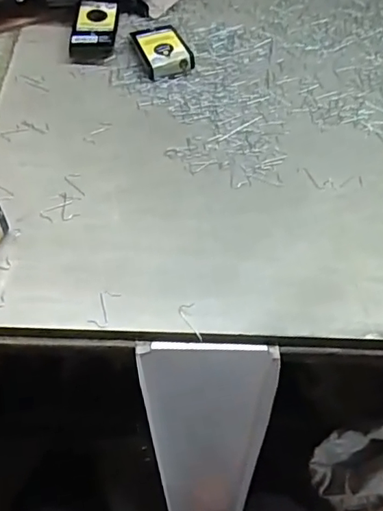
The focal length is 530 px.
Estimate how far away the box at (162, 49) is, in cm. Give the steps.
Edge pixels: (138, 56), (188, 45)
Real size ≈ 6.0 cm
Apparent size = √((188 - 138)² + (56 - 45)²) = 51 px
Distance from the camera = focal length × real size / apparent size = 530 × 6.0 / 51 = 62.4 cm
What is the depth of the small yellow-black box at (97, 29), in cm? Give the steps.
Edge pixels: (94, 1), (94, 58)
Real size ≈ 7.1 cm
Apparent size = 58 - 1 = 57 px
Distance from the camera = focal length × real size / apparent size = 530 × 7.1 / 57 = 66.0 cm
